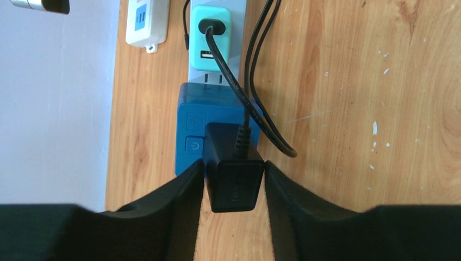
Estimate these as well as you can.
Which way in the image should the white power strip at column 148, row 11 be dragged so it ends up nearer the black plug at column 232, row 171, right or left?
right

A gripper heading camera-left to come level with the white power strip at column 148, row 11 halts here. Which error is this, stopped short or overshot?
stopped short

